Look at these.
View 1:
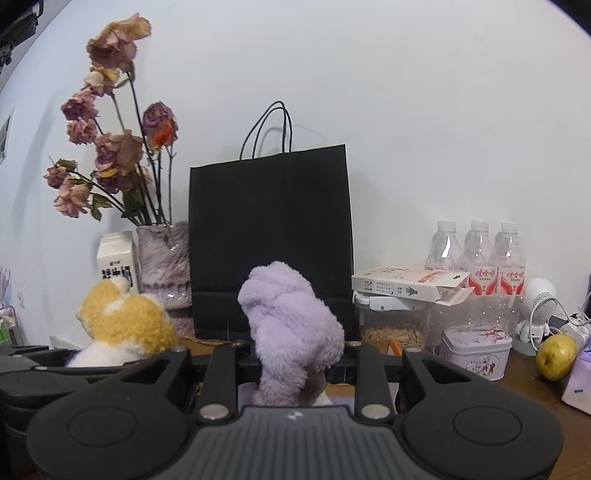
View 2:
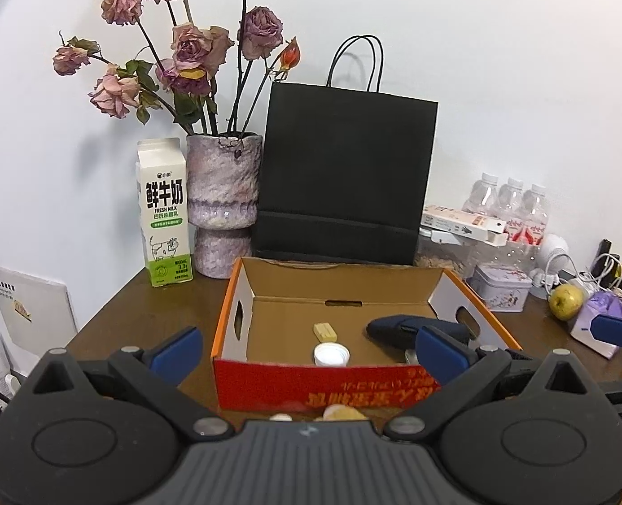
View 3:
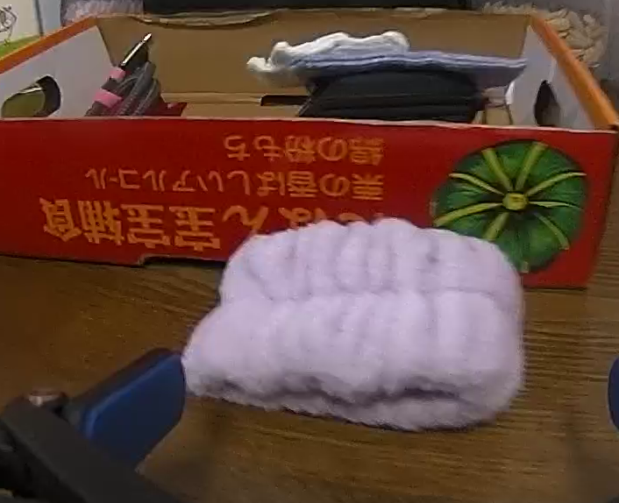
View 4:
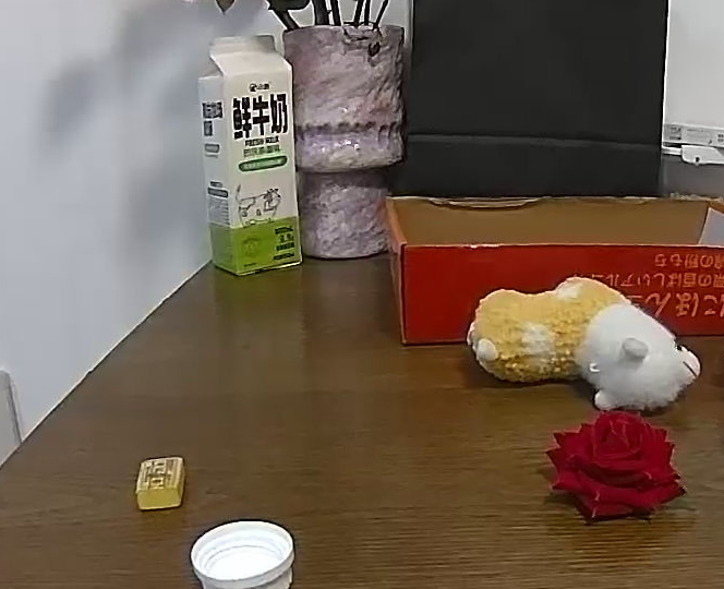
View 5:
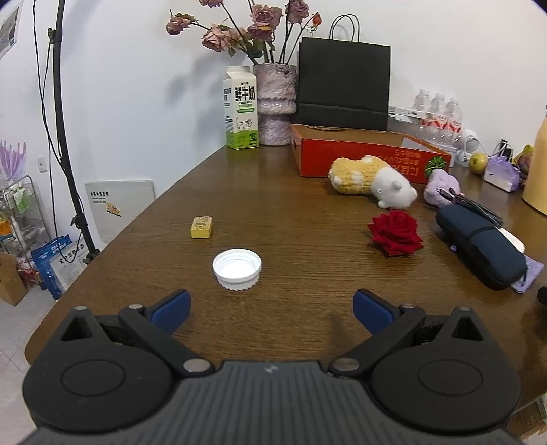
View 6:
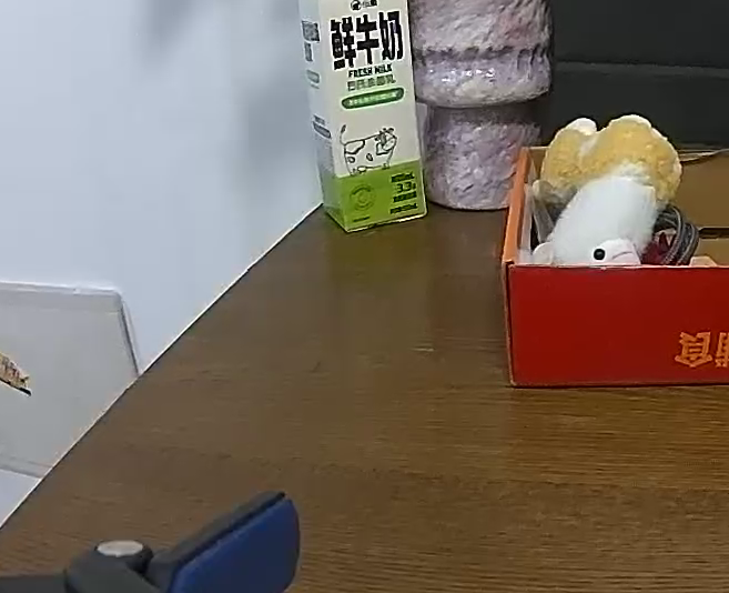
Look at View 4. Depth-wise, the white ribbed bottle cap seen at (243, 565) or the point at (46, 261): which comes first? the white ribbed bottle cap seen at (243, 565)
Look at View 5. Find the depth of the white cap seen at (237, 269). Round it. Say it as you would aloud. twenty-one centimetres
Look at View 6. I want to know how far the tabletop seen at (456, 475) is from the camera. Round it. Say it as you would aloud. thirty-seven centimetres
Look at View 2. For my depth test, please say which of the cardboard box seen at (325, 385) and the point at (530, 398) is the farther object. the cardboard box seen at (325, 385)
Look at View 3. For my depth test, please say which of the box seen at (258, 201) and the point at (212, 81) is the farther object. the point at (212, 81)
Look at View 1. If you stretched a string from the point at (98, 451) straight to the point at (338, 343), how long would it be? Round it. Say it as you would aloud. eight centimetres
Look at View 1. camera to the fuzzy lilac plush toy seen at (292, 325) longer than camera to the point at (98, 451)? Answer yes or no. yes
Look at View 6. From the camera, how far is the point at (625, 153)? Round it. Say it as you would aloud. forty-seven centimetres
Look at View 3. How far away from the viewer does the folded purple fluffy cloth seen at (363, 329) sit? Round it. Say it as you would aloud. eighteen centimetres
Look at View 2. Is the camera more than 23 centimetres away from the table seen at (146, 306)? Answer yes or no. yes
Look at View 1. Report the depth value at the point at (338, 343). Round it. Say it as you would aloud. ten centimetres
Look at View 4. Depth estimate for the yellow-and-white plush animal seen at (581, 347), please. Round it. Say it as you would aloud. forty-seven centimetres
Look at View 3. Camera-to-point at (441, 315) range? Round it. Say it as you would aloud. seventeen centimetres
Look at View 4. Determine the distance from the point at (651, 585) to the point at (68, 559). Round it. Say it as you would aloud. twenty-five centimetres
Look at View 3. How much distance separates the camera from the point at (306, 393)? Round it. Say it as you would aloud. nineteen centimetres
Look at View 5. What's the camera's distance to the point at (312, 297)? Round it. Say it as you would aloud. twenty centimetres
